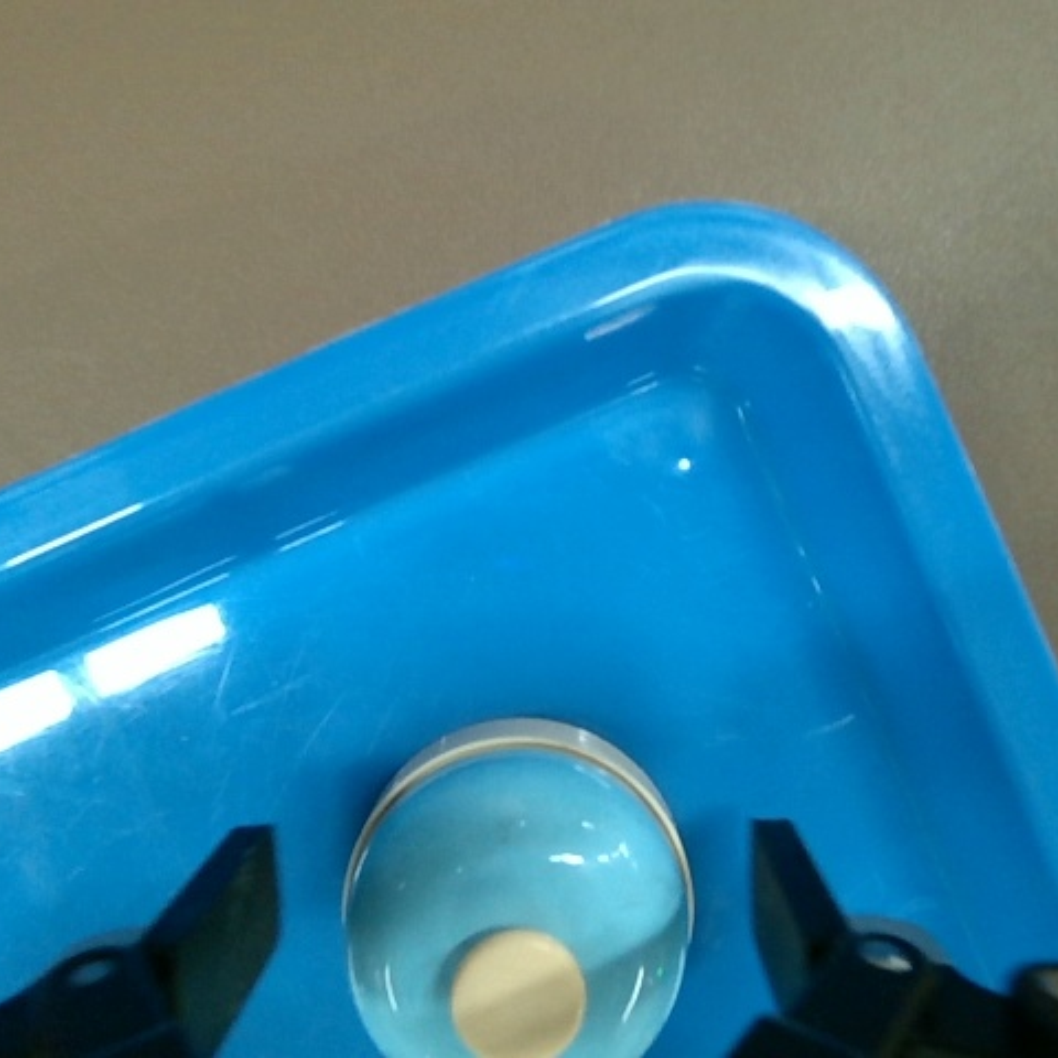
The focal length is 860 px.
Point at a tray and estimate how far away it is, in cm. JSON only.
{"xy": [521, 549], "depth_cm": 16.8}
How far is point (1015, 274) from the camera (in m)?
0.173
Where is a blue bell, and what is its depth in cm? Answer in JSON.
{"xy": [516, 891], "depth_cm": 13.4}
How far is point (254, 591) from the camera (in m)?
0.167
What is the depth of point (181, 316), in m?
0.169
